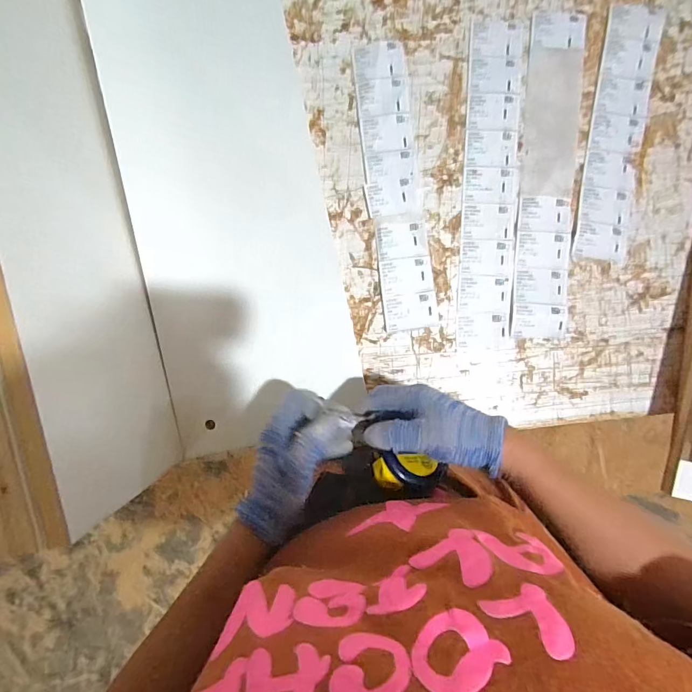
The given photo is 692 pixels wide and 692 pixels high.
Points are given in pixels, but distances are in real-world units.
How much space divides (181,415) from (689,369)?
0.561 m

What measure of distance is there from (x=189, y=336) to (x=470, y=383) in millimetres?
324

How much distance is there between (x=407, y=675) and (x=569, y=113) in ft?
1.826

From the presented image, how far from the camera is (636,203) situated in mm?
477

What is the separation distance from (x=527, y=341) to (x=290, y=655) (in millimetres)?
403

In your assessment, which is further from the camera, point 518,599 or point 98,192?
point 98,192

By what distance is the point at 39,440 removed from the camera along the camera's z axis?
0.883 ft

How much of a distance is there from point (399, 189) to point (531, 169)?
0.504 feet

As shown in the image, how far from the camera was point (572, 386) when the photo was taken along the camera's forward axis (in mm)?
480

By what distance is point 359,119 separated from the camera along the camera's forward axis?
1.575ft

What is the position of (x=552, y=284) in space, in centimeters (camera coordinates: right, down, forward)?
(23.8, -7.1, 48.0)

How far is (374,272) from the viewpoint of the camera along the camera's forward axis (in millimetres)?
484

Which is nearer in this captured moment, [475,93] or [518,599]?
[518,599]

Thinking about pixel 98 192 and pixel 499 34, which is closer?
pixel 98 192

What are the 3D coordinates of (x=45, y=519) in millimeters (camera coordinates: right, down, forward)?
(-195, 113, 271)

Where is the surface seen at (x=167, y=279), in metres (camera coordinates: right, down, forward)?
(-0.198, -0.074, 0.463)

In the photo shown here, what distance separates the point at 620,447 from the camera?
114.8 cm

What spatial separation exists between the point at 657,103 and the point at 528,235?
20.6 centimetres

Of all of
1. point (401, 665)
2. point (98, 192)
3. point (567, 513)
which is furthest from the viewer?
point (98, 192)

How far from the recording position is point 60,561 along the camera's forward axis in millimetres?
1279

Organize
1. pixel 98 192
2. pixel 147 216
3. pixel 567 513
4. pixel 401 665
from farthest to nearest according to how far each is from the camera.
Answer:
pixel 147 216
pixel 98 192
pixel 567 513
pixel 401 665

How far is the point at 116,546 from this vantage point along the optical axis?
1287 millimetres

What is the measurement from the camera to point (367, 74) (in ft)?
1.571
